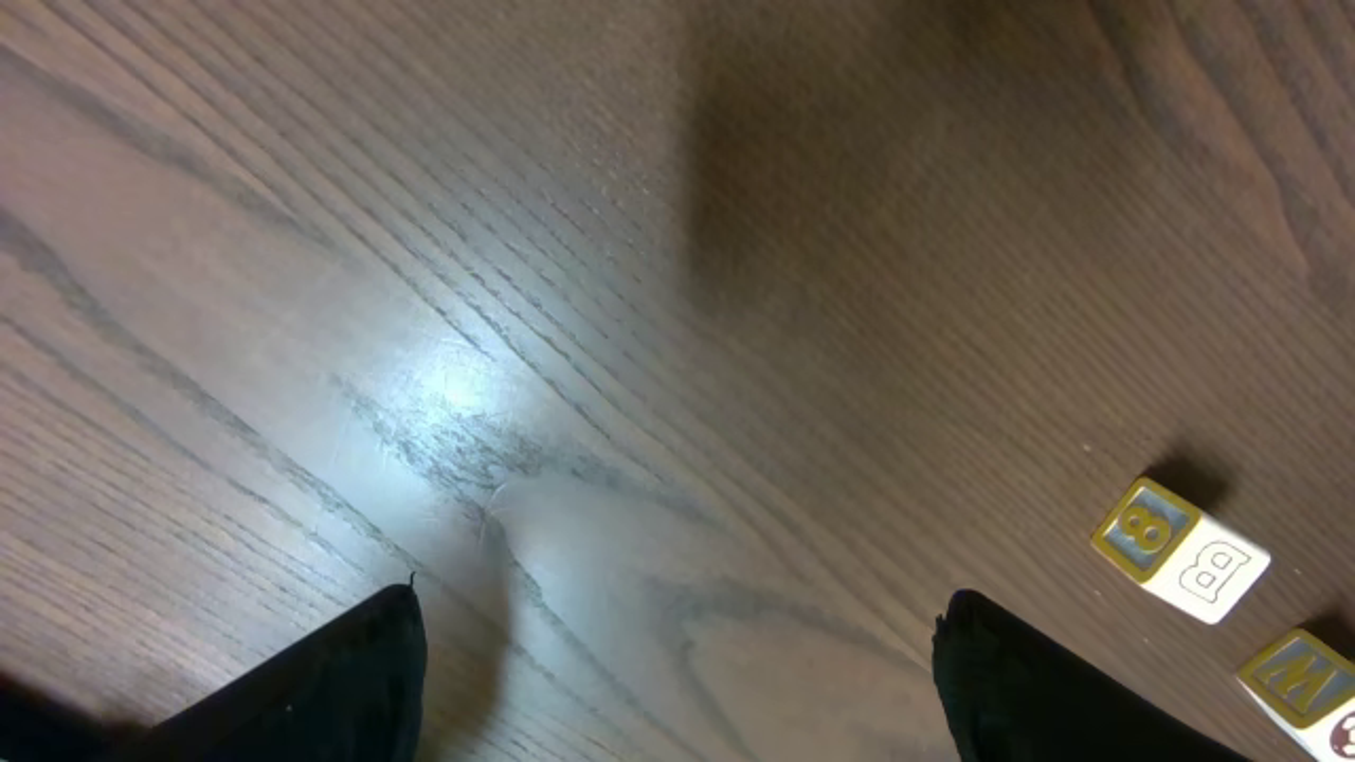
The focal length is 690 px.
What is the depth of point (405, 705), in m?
0.091
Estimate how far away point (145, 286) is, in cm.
20.4
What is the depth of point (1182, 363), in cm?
22.4
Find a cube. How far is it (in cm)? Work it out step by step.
Pixel: (1193, 561)
Opposite edges: (1154, 593), (1203, 514)
Size in pixels = √((1203 − 1154)² + (593 − 514)²) = 93 px
Physical size ≈ 2.8 cm
Distance = focal length × physical size / size in pixels = 690 × 2.8 / 93 = 20.8 cm
